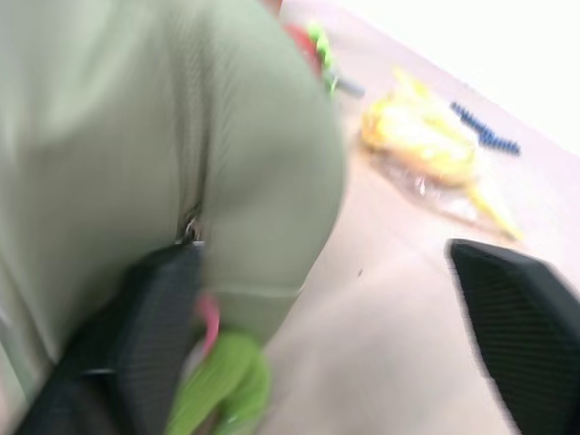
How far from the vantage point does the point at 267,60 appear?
8.8 cm

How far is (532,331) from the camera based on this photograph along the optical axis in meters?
0.070

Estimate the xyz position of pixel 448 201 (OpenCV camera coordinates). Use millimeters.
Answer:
(135, -14, 334)

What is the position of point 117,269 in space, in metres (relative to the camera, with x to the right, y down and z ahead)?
(-0.036, 0.011, 0.081)

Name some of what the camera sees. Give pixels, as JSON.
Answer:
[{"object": "green plush keychain", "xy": [219, 385]}]

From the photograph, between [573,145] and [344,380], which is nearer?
[344,380]

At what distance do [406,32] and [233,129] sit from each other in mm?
637

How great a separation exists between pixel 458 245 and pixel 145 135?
0.078m

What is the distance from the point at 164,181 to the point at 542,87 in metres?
0.605

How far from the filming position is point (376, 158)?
0.351 metres

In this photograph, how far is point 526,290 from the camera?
72 mm

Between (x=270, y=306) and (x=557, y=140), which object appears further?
(x=557, y=140)

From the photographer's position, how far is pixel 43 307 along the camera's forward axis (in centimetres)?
7.0

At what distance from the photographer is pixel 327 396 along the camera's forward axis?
0.187m

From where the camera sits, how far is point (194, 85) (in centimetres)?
8.1

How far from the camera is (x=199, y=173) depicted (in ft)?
0.297

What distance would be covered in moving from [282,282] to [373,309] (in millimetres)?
130

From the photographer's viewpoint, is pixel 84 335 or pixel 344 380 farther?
pixel 344 380
